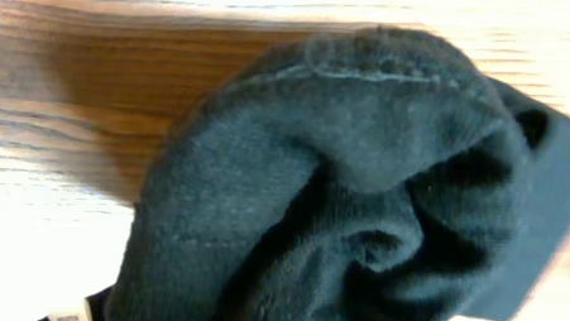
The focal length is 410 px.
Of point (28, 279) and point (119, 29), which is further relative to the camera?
point (28, 279)

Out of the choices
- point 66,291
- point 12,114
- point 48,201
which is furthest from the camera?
point 66,291

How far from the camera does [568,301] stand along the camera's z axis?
51.2cm

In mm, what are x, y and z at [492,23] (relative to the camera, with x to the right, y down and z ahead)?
(132, -88, 271)

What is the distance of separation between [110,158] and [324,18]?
0.130 metres

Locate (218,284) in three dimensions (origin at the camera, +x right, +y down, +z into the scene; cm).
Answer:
(-1.5, 2.8, 9.2)

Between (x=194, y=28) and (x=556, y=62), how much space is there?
27.4 centimetres

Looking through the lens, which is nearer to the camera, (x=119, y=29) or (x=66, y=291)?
(x=119, y=29)

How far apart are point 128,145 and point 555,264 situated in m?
0.460

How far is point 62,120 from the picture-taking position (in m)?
0.177

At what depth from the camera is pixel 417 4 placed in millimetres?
238

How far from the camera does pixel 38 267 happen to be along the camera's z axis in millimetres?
199

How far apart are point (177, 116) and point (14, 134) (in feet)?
0.237

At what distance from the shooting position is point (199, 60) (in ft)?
0.637

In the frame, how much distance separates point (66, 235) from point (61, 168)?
0.037m

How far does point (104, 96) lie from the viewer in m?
0.181

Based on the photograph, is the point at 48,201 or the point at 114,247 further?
the point at 114,247

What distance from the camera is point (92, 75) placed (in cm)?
17.5

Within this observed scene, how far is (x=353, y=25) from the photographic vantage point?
0.741ft

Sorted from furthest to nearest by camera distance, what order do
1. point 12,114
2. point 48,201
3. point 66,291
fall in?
point 66,291
point 48,201
point 12,114

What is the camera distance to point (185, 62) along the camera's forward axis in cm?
19.2

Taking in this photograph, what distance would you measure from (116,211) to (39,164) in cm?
4.4

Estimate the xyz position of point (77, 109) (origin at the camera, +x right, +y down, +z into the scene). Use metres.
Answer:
(-0.093, -0.023, 0.178)
